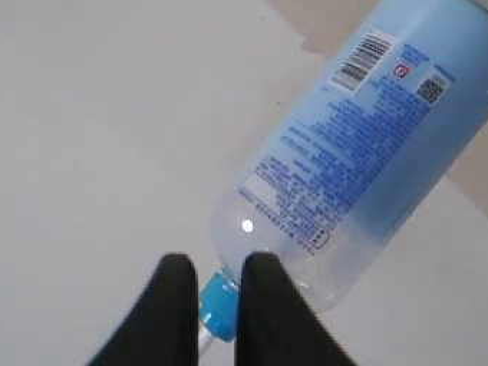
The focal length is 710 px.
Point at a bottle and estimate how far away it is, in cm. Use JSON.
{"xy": [428, 68], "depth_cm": 36.0}
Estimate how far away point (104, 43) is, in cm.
63.1
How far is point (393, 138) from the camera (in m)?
0.358
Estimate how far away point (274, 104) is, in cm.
69.4
